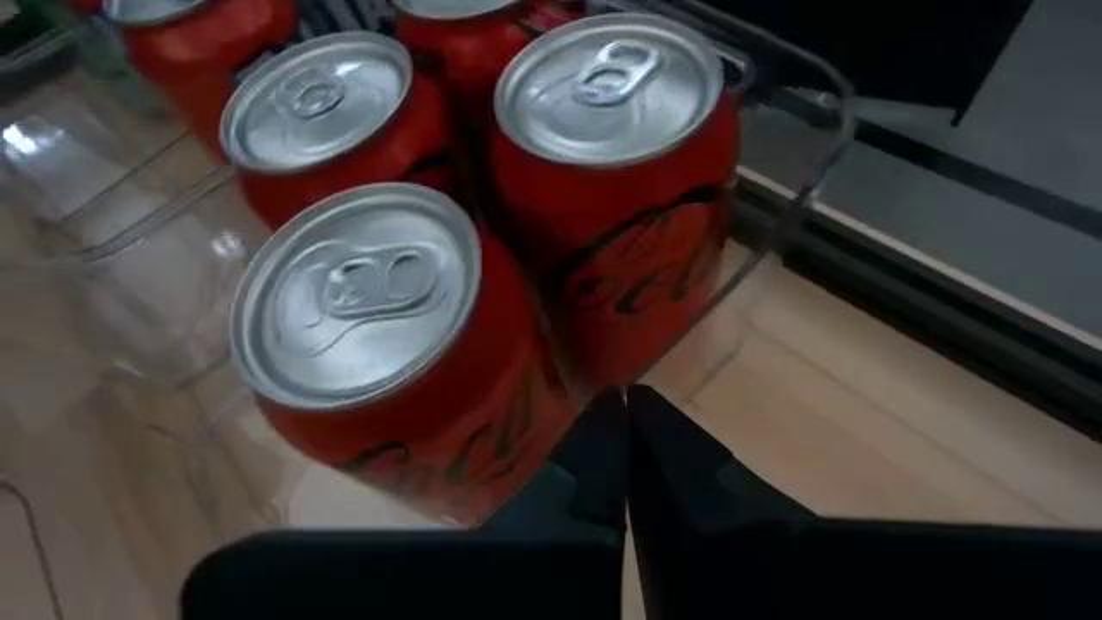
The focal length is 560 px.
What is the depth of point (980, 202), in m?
1.248
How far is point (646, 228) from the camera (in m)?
0.138
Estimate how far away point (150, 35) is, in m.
0.200
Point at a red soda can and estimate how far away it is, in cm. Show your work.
Pixel: (613, 102)
Edge pixels: (503, 199), (725, 199)
Apparent size = 725 − 503 = 222 px
True size ≈ 5.7 cm
Depth = focal length × true size / apparent size = 560 × 5.7 / 222 = 14.4 cm
